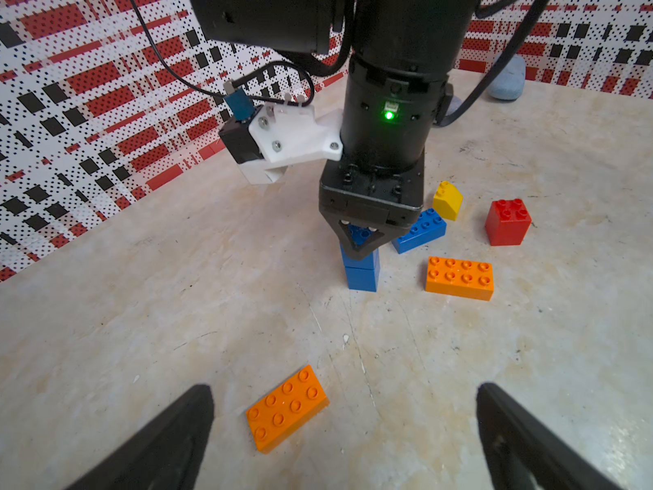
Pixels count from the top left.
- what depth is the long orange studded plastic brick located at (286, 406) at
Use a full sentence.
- The depth at the long orange studded plastic brick located at (286, 406) is 23.2 centimeters.
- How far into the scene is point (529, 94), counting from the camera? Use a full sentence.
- From where the picture was taken, point (529, 94) is about 49.8 centimeters away.
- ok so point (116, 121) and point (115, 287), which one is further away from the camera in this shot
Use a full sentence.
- Checking point (116, 121) against point (115, 287), the farther from the camera turns out to be point (116, 121).
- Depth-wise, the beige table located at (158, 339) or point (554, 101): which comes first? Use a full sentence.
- Between the beige table located at (158, 339) and point (554, 101), the one more in the foreground is the beige table located at (158, 339).
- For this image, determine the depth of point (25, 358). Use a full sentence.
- The picture puts point (25, 358) at a depth of 34.1 centimeters.
